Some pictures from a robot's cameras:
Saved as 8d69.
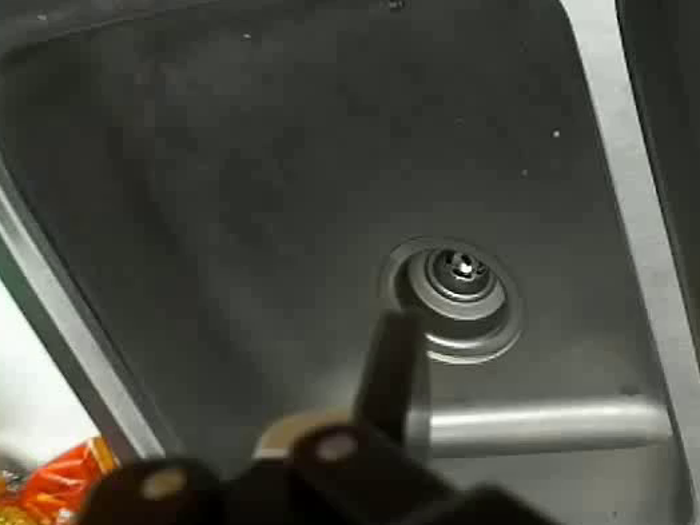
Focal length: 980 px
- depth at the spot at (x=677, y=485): 62.3 centimetres
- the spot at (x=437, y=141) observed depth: 63.5 centimetres
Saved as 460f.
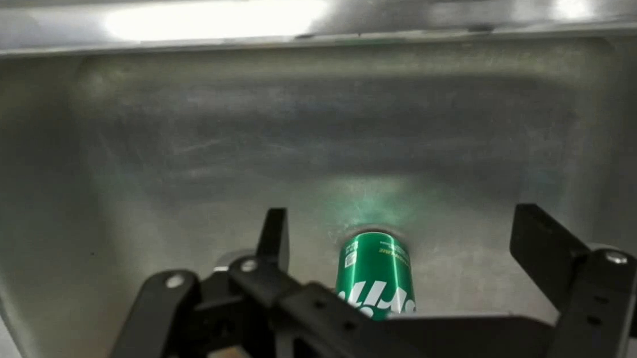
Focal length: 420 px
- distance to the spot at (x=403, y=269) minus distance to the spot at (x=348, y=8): 11.6 centimetres
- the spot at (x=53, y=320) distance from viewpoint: 26.4 centimetres
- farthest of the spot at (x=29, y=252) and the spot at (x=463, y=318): The spot at (x=29, y=252)
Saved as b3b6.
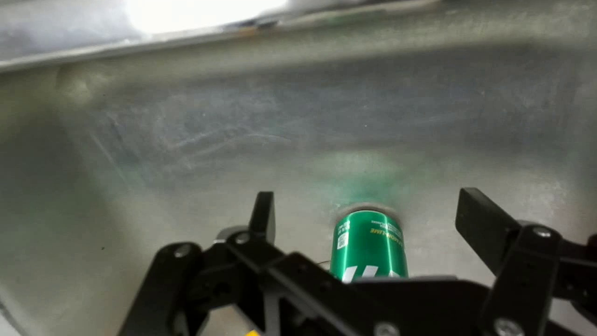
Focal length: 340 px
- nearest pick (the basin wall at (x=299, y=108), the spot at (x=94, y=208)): The basin wall at (x=299, y=108)
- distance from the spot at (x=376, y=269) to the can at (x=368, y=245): 1.9 centimetres
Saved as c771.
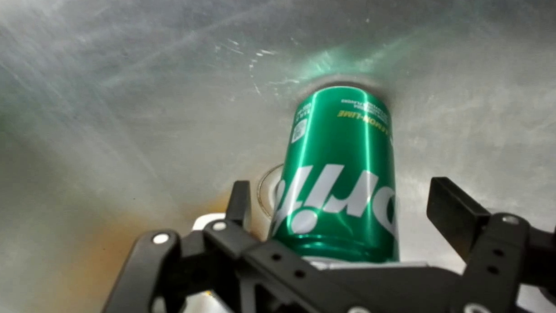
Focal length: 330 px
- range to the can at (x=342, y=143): 14.1 centimetres
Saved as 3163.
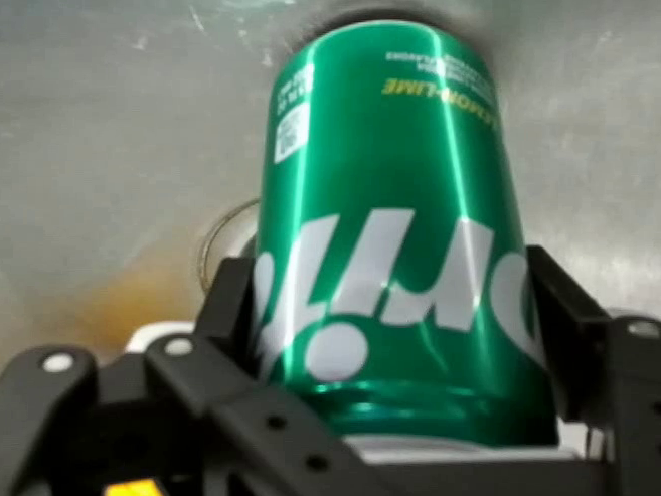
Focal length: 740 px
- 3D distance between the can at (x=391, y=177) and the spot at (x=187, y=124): 8.3 centimetres
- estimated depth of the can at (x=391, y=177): 13.2 centimetres
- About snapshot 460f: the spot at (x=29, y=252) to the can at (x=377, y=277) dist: 20.8 centimetres
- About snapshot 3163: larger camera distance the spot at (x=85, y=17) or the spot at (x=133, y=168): The spot at (x=133, y=168)
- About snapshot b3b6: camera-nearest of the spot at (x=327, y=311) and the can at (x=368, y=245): The spot at (x=327, y=311)
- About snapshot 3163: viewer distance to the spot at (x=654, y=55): 16.5 centimetres
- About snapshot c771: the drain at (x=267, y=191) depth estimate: 24.9 centimetres
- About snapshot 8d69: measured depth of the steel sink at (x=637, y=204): 47.9 centimetres
